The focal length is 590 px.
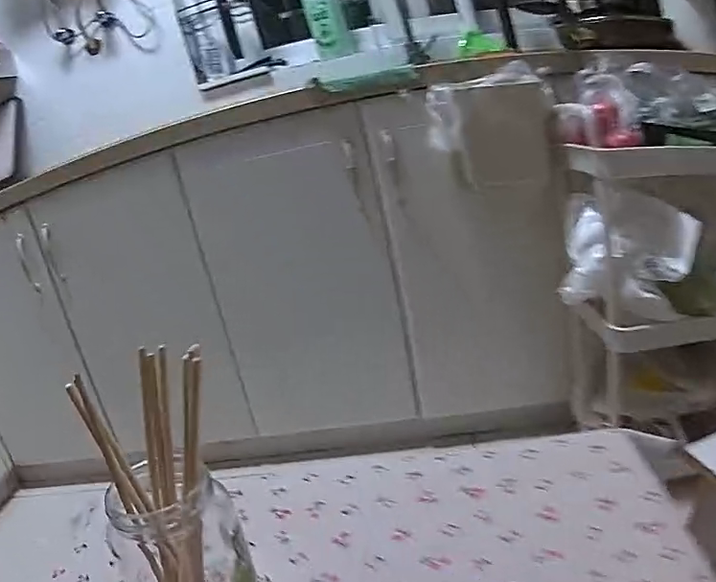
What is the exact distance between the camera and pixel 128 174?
1.134 metres

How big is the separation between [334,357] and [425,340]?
194 millimetres

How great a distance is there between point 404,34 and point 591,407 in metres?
1.077

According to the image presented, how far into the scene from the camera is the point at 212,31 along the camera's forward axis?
5.309ft

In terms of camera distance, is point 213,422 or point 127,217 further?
point 213,422

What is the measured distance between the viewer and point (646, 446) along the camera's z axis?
0.473 metres

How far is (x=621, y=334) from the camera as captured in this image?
88.7cm

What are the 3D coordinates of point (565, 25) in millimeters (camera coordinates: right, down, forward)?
(428, -558, 1066)

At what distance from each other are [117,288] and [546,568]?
1.097m

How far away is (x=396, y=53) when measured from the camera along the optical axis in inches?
59.35

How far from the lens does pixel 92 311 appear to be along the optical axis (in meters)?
1.231

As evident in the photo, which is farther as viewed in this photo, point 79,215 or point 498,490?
point 79,215

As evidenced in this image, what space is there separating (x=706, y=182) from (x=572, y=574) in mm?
788

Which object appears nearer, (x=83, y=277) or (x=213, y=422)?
(x=83, y=277)

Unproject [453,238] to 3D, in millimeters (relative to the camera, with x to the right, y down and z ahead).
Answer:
(181, -104, 1111)

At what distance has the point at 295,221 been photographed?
1.144 metres

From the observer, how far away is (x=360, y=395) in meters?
1.257

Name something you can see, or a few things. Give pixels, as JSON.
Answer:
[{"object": "clear glass jar", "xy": [192, 565]}]
